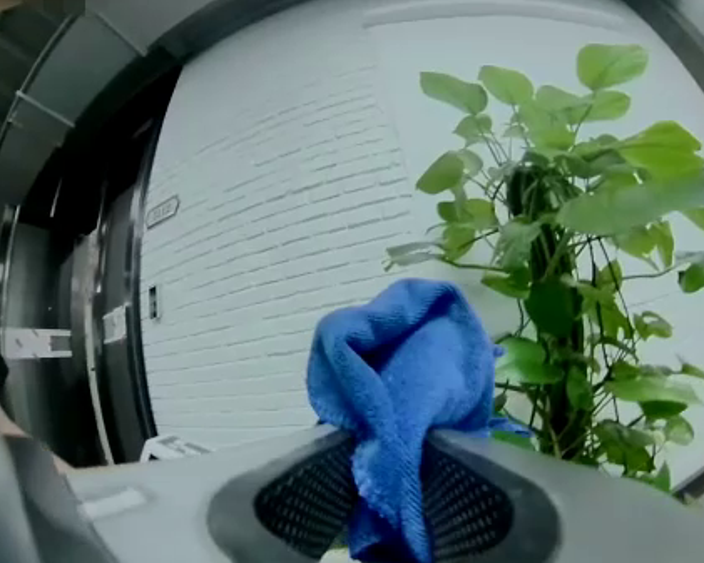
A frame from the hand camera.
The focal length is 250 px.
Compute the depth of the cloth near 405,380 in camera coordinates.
9.6 cm.
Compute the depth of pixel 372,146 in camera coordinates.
89.7 cm.
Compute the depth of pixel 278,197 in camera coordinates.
96.6 cm.
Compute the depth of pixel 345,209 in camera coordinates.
88.0 cm.
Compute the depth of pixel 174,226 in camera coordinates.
111.9 cm.
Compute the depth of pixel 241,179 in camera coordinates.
103.9 cm.
